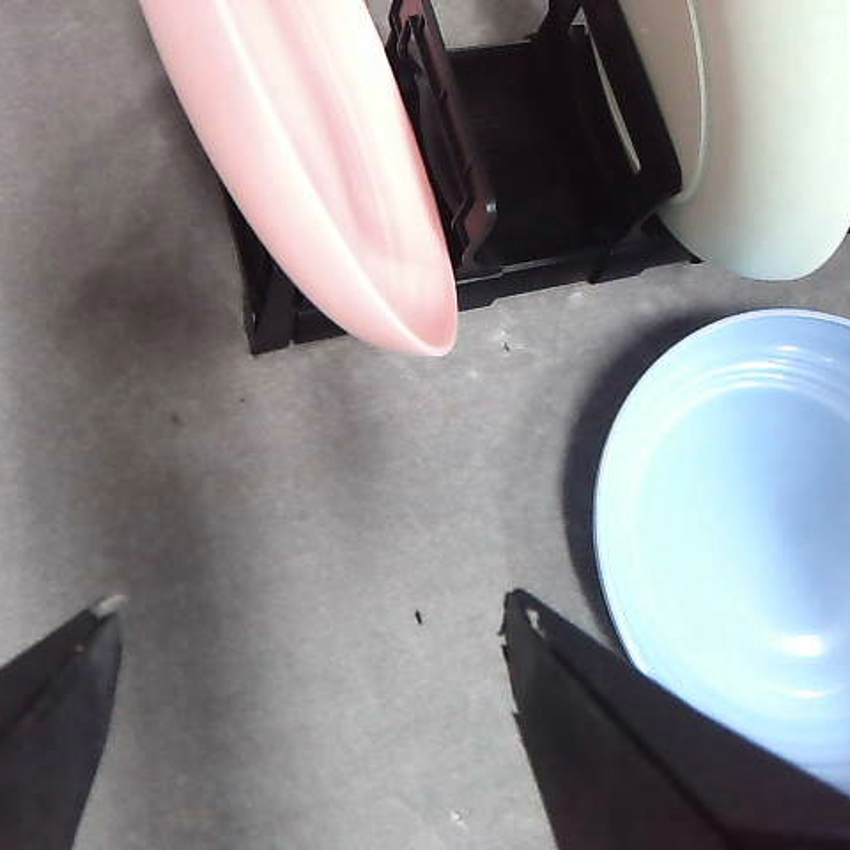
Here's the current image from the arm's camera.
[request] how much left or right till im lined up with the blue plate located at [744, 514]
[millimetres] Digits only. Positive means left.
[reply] -183
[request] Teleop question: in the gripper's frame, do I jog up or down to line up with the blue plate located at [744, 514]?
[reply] down
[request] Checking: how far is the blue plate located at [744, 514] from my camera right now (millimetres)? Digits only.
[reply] 346
